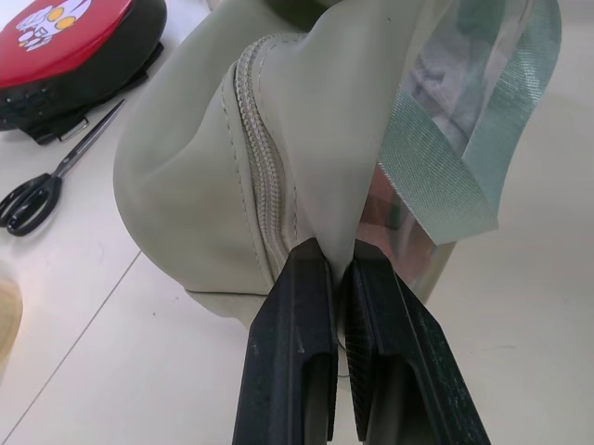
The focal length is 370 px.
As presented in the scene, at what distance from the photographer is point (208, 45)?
12.7 cm

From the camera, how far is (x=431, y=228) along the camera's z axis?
0.373ft

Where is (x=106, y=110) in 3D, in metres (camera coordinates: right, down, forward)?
(-0.202, -0.120, 0.386)

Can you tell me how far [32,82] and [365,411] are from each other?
39.8cm

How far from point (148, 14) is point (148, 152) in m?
0.327

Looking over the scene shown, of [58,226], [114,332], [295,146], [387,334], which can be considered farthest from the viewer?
[58,226]

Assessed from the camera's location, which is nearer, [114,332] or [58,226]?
[114,332]

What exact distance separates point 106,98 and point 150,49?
71 millimetres

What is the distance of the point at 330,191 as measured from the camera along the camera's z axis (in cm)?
8.2

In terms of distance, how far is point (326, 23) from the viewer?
92mm

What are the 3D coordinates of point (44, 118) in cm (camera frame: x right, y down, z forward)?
(-24.8, -10.4, 35.7)

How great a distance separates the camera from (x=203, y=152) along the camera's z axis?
0.335ft

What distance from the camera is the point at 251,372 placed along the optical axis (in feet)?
0.195

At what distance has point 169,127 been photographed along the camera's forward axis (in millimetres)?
115

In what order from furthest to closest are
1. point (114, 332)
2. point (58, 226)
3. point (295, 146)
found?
1. point (58, 226)
2. point (114, 332)
3. point (295, 146)

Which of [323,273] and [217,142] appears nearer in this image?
[323,273]

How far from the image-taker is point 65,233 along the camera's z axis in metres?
0.311

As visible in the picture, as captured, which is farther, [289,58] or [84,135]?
[84,135]

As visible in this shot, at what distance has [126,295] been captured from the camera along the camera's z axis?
261 mm

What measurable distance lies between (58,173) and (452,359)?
0.391m

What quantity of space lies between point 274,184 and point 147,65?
37.1 centimetres

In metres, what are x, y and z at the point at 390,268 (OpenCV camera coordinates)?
(0.019, 0.009, 0.075)

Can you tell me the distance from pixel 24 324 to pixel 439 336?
1.036 ft
